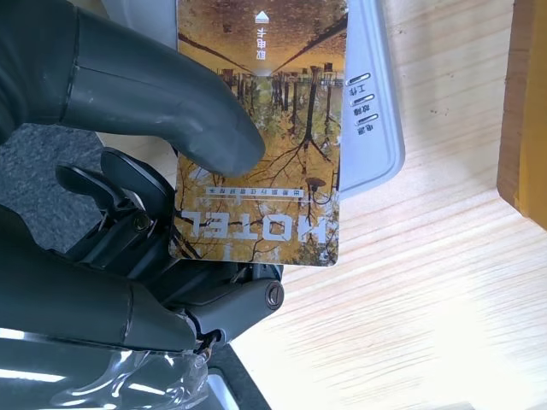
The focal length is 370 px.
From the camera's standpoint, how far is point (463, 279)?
0.24 m

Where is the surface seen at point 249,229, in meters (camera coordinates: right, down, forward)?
(-0.008, 0.009, 0.129)

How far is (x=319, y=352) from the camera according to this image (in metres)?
0.26

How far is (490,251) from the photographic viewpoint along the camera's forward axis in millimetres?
235

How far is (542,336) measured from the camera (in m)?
0.27

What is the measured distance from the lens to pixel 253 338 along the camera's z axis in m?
0.25

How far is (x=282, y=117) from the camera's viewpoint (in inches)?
5.00

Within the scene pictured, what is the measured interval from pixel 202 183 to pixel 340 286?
5.57 inches

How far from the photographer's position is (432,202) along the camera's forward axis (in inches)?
8.51

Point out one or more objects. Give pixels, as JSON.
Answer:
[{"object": "card", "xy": [265, 137]}]

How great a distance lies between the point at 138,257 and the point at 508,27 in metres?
0.19

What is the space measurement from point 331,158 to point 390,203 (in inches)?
3.85

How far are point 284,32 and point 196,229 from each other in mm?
74

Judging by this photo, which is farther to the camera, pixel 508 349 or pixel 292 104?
pixel 508 349

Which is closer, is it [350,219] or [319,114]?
[319,114]

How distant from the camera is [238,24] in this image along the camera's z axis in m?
0.13

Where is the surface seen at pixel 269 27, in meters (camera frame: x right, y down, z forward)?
(-0.001, -0.060, 0.126)
